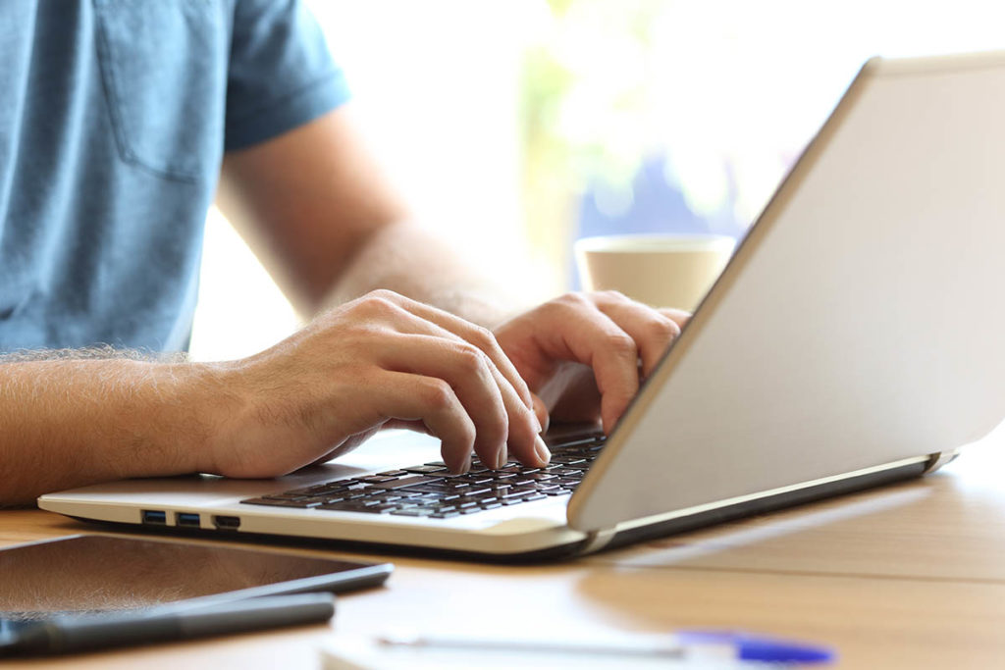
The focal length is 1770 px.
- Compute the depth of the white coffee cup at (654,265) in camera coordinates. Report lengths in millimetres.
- Its depth is about 1117 mm.
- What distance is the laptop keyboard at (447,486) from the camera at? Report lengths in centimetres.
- Depth: 79.1 cm.
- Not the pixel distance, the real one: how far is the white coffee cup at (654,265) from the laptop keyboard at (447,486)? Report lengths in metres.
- It comes to 0.364 m.
